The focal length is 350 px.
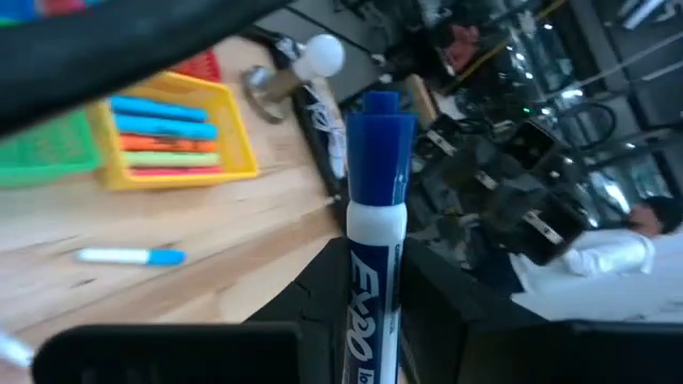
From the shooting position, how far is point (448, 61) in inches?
148.87

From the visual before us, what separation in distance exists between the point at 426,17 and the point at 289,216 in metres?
3.957

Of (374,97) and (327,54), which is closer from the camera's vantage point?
(374,97)

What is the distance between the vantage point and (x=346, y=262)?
88 mm

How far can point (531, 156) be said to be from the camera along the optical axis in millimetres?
365

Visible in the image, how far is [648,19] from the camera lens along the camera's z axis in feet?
11.013

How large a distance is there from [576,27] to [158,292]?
4.619 metres

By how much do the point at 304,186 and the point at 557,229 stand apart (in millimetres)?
360

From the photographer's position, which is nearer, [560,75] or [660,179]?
[660,179]

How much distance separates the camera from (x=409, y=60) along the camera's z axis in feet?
13.294

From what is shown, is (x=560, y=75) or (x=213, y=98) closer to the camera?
(x=213, y=98)

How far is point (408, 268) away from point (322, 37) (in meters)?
0.479

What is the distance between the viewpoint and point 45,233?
0.836 feet

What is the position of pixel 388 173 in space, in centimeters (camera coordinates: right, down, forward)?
(1.1, -0.6, 8.8)

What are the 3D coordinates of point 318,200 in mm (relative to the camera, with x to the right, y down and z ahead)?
(-42, 8, 583)

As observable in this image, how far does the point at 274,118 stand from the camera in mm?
549

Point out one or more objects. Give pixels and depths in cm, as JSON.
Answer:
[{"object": "blue-capped marker", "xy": [376, 213], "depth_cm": 9.0}]

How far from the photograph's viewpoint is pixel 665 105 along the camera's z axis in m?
3.349
